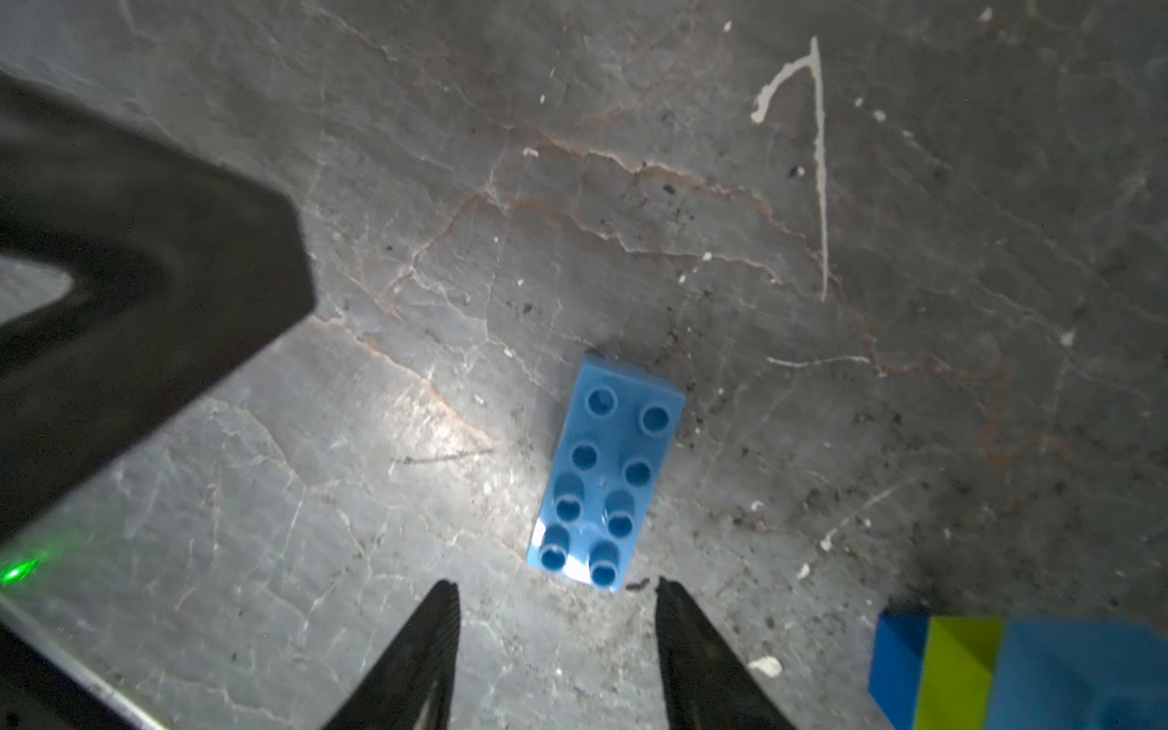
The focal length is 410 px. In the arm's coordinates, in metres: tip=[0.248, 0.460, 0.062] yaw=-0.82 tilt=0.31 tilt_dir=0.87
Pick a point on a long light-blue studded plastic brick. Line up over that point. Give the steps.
Long light-blue studded plastic brick: pixel (606, 480)
Where the gripper would land: (569, 534)
Offset right in the image ≈ 0.011 m
Offset up in the image ≈ 0.016 m
Image right, in the arm's axes = (cos(yaw), sin(yaw)) = (cos(-0.82), sin(-0.82)) = (0.682, -0.731)
Image up, in the arm's axes = (-sin(yaw), cos(yaw)) = (0.731, 0.682)
Move = offset right × image right + offset up × image up = 0.011 × (0.682, -0.731) + 0.016 × (0.731, 0.682) = (0.019, 0.003) m
Target = tip + move = (0.248, 0.460) + (0.019, 0.003) = (0.267, 0.463) m
Distance to move = √(0.019² + 0.003²) = 0.019 m
Lined up to begin with (within 0.02 m)? 0.019 < 0.02, so yes
